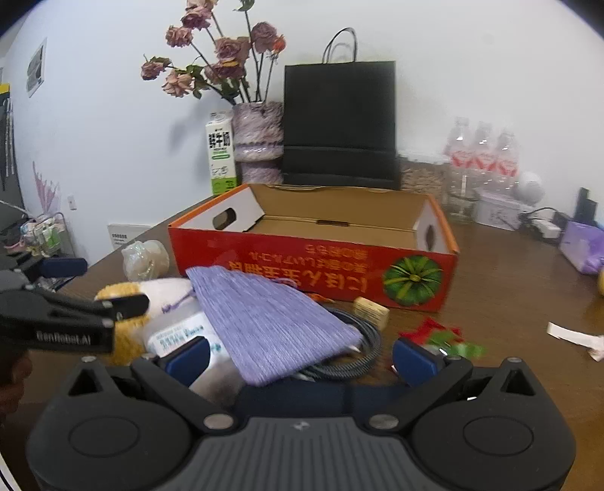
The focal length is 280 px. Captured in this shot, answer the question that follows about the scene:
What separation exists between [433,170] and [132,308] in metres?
0.58

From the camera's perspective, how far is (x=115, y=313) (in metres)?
0.16

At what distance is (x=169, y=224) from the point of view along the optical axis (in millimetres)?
322

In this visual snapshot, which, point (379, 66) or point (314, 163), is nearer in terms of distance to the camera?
point (379, 66)

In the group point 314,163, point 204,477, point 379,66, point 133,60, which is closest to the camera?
point 204,477

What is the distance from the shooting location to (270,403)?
0.16m

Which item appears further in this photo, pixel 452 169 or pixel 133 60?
pixel 133 60

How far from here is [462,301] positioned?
288 mm

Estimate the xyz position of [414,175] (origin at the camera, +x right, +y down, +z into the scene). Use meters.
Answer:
(0.238, -0.208, 0.541)

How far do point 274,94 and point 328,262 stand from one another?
59.9 centimetres

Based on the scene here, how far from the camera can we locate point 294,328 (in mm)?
202

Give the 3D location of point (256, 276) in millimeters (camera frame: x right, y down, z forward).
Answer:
(-46, 4, 284)

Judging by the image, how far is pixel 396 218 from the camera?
459 mm

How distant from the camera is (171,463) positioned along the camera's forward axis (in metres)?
0.04

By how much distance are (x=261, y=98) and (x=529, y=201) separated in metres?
0.69

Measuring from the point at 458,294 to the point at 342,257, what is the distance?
0.16 metres

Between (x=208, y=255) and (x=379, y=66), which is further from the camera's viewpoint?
(x=379, y=66)

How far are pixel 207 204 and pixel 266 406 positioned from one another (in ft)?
1.06

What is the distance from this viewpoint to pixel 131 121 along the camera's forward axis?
816 millimetres

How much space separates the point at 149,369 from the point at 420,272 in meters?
0.24

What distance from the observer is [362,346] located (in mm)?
226

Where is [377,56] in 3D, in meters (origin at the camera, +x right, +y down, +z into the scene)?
(0.182, -0.524, 0.512)

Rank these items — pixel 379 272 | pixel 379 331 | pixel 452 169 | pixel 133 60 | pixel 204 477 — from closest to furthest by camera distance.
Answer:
pixel 204 477
pixel 379 331
pixel 379 272
pixel 452 169
pixel 133 60
